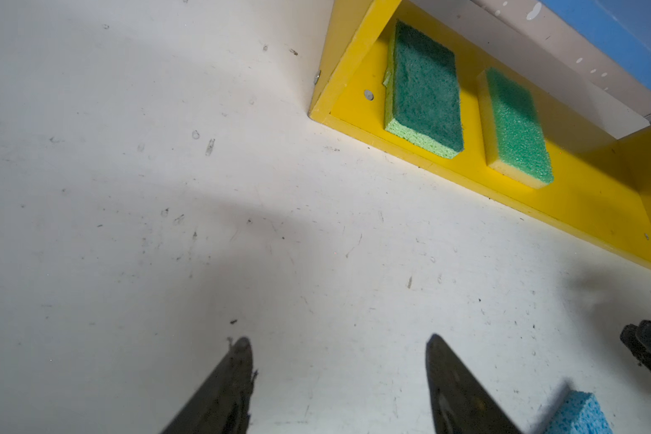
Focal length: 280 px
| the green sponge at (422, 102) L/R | right |
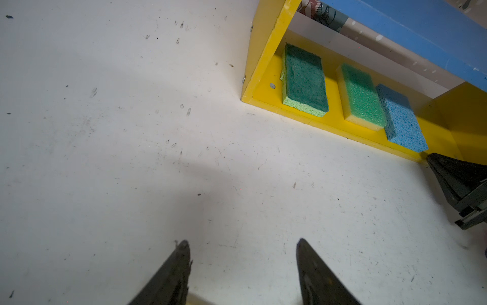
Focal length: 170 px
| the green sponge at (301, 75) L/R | right |
